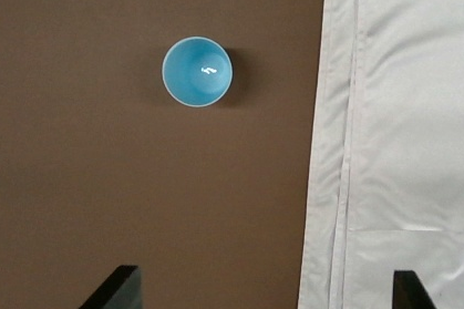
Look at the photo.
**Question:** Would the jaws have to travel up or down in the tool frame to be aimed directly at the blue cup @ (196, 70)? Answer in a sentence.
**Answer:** In gripper coordinates, pointing straight at the blue cup @ (196, 70) requires the gripper to move up.

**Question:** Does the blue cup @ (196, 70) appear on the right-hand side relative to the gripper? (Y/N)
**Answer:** N

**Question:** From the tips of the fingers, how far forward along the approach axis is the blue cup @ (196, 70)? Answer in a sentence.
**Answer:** Projected onto the approach axis, the distance from the fingertips to the blue cup @ (196, 70) comes to 39.5 cm.

